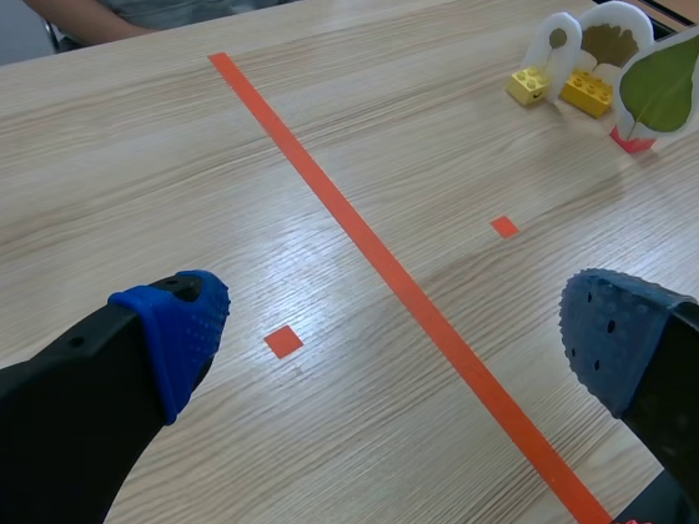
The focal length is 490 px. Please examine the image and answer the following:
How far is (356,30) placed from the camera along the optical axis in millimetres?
554

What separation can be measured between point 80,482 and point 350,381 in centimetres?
25.7

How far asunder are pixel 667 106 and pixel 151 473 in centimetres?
50.7

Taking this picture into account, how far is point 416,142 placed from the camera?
462mm

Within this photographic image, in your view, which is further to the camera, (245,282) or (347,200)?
(347,200)

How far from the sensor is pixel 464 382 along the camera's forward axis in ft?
1.10

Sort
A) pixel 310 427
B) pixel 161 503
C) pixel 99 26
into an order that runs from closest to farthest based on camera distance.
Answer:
1. pixel 161 503
2. pixel 310 427
3. pixel 99 26

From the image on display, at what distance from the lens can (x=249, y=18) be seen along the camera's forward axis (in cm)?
54.5

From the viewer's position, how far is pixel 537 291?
383 mm

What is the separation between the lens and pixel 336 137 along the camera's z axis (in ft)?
1.49

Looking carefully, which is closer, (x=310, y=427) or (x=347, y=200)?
(x=310, y=427)

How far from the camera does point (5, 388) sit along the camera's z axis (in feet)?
0.21

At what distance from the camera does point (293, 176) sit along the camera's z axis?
0.42 m

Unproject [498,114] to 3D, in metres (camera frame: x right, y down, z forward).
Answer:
(0.152, -0.151, 0.500)

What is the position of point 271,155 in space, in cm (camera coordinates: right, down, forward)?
(-6.8, -9.4, 43.4)

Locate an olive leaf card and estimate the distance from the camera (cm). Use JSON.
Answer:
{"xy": [667, 80], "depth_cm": 42.7}

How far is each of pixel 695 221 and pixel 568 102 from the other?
17.6 cm

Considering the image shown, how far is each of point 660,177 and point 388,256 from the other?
29.8 centimetres
